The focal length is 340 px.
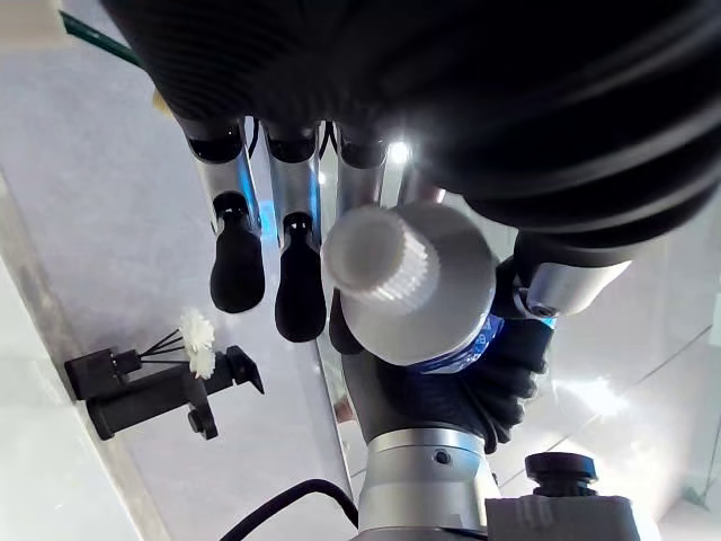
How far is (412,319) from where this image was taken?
0.371 ft

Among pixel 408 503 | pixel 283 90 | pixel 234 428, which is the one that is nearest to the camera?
pixel 283 90

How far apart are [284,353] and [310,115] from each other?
0.499 meters

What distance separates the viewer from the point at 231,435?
1.639 ft

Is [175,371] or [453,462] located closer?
[453,462]

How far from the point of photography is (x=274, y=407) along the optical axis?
20.91 inches

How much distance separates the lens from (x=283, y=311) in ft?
0.381

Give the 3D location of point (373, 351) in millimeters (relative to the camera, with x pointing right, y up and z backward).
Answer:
(2, -26, -124)

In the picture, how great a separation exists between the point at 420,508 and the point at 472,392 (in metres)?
0.076

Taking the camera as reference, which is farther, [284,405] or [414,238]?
[284,405]

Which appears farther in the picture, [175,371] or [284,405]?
[284,405]

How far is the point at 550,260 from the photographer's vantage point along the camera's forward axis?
111mm

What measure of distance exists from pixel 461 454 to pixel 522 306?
0.211 feet

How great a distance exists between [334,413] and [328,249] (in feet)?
1.775

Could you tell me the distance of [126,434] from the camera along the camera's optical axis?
17.06 inches

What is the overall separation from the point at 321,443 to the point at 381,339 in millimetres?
541

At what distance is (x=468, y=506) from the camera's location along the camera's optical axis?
9.7 centimetres

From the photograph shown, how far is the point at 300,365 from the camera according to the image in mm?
546

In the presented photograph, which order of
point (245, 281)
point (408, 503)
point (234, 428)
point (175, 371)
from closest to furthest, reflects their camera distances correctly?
point (408, 503) < point (245, 281) < point (175, 371) < point (234, 428)

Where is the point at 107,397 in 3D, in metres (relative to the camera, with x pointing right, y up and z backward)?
(-0.272, -0.121, -0.354)

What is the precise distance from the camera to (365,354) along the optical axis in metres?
0.162

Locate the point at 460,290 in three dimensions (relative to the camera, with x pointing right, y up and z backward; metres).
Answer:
(0.030, -0.003, -0.110)

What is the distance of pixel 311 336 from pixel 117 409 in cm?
36.3
